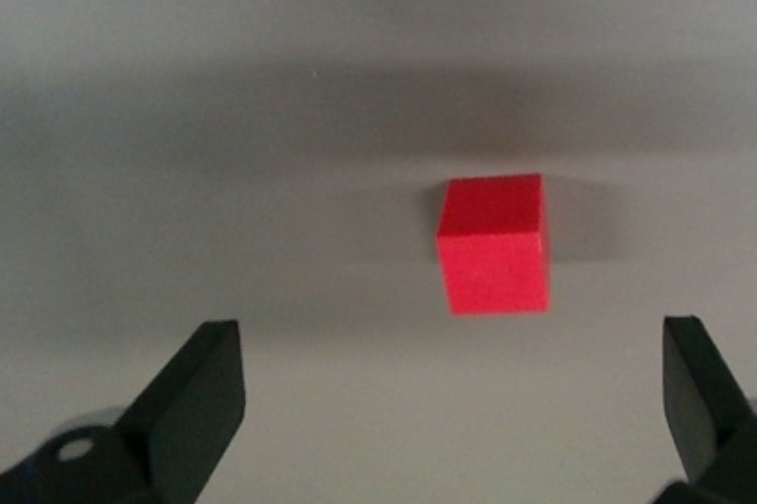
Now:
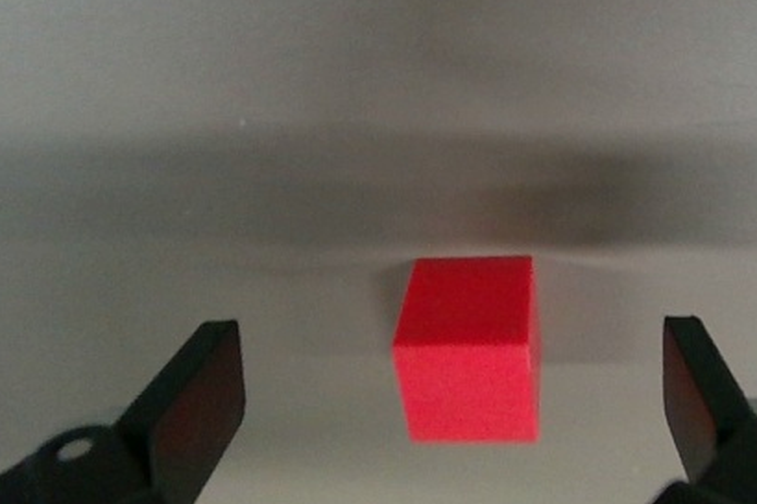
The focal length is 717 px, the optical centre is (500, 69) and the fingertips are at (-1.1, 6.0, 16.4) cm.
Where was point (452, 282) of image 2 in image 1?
[480, 194]
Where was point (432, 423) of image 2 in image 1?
[468, 301]
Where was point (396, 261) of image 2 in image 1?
[434, 182]
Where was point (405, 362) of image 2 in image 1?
[445, 256]
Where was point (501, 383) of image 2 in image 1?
[521, 271]
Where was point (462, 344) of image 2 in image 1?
[490, 237]
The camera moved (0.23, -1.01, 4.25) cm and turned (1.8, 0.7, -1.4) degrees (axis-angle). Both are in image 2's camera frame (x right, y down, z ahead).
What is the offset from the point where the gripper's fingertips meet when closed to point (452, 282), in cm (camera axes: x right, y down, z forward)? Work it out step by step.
Same point in image 1: (480, 194)
Lens distortion: small
Corrected for the turn = (480, 194) rotated by (-1.8, -0.7, 1.4) degrees = (468, 217)
Disparity in y = 217 - 282 = -65 px
Pixels from centre = 217 - 69 = 148 px
Depth = (focal length * move down - pixels from centre * move ahead) / disparity = (717 * (-1.01) - 148 * 4.25) / (-65) = (-724.17 - 629) / (-65) = -1353.17 / (-65) = 20.8 cm
Right of the camera = (x - centre x) * depth / focal length = (452 - 500) * 20.8 / 717 = -1.4 cm
Down from the camera = (y - centre y) * depth / focal length = (282 - 69) * 20.8 / 717 = 6.2 cm
From the fingertips = (right, down, depth) - fingertips = (-1.4, 6.2, 20.8) - (-1.1, 6.0, 16.4) = (-0.3, 0.2, 4.4) cm
Between the fingers? no
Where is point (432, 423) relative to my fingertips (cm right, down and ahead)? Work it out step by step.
Same point in image 1: (468, 301)
Lens distortion: small
Corrected for the turn = (468, 301) rotated by (-1.8, -0.7, 1.4) degrees = (453, 325)
Disparity in y = 325 - 423 = -98 px
Pixels from centre = 325 - 69 = 256 px
Depth = (focal length * move down - pixels from centre * move ahead) / disparity = (717 * (-1.01) - 256 * 4.25) / (-98) = (-724.17 - 1088) / (-98) = -1812.17 / (-98) = 18.5 cm
Right of the camera = (x - centre x) * depth / focal length = (432 - 500) * 18.5 / 717 = -1.8 cm
Down from the camera = (y - centre y) * depth / focal length = (423 - 69) * 18.5 / 717 = 9.1 cm
From the fingertips = (right, down, depth) - fingertips = (-1.8, 9.1, 18.5) - (-1.1, 6.0, 16.4) = (-0.7, 3.1, 2.1) cm
Between the fingers? no
